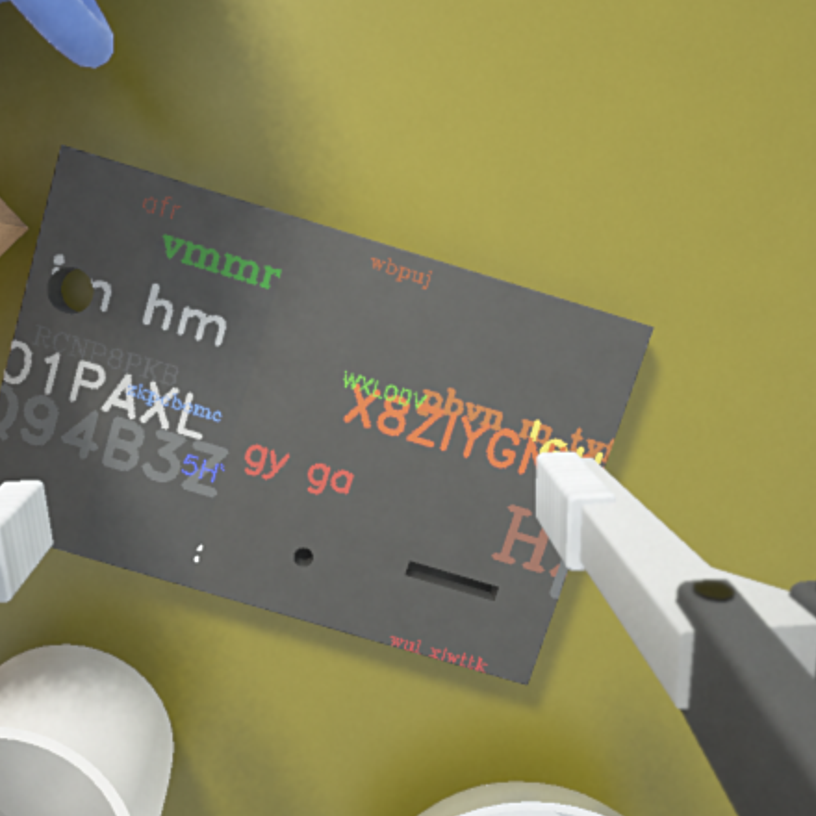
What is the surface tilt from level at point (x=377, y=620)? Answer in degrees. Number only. 0
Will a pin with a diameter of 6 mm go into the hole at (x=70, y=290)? Yes.
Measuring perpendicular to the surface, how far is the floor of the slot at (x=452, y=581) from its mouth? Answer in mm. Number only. 6
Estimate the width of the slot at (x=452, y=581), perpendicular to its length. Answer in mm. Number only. 4
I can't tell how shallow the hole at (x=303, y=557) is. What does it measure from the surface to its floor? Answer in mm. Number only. 6
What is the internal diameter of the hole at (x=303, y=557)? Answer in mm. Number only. 5
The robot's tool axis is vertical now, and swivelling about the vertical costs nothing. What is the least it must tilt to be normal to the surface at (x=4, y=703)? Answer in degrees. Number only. 89
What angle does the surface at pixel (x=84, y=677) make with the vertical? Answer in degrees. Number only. 4
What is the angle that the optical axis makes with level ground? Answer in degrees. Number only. 80
